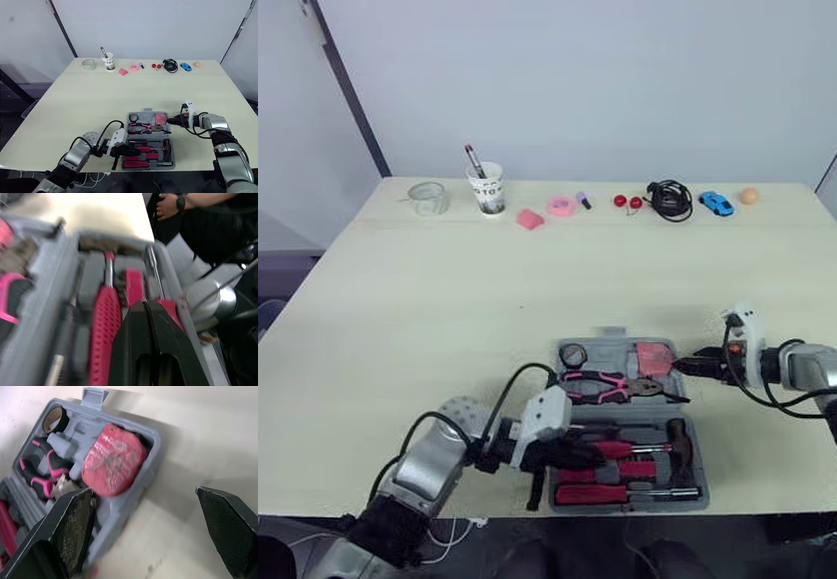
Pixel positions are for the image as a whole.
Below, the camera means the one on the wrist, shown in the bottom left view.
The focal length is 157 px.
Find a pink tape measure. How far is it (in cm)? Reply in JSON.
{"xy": [114, 460], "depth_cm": 12.7}
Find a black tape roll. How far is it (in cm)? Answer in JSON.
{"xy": [53, 419], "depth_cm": 20.6}
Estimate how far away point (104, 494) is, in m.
0.123
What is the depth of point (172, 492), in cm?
11.0
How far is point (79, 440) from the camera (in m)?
0.172
